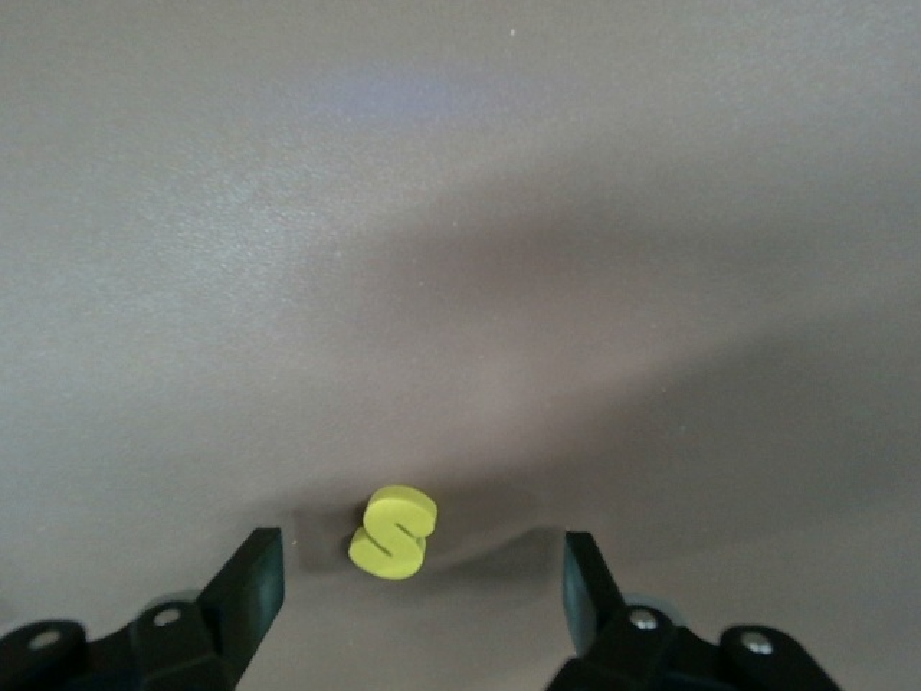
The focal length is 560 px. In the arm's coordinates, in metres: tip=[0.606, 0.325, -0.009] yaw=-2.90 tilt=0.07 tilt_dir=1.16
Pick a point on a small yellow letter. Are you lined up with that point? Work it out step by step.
Small yellow letter: at (389, 547)
Spot straight below the gripper: (427, 550)
Offset right in the picture ≈ -0.009 m
Offset up in the picture ≈ 0.008 m
Picture right, in the arm's axes = (cos(yaw), sin(yaw)) = (cos(-2.90), sin(-2.90)) = (-0.971, -0.239)
Picture up, in the arm's axes = (-sin(yaw), cos(yaw)) = (0.239, -0.971)
Move = offset right * picture right + offset up * picture up = -0.009 * (-0.971, -0.239) + 0.008 * (0.239, -0.971) = (0.011, -0.006) m
Goal = tip + move = (0.606, 0.325) + (0.011, -0.006) = (0.617, 0.319) m
Distance to move = sqrt(0.011^2 + (-0.006)^2) = 0.013 m
Lined up (within 0.02 m)? 0.013 < 0.02, so yes
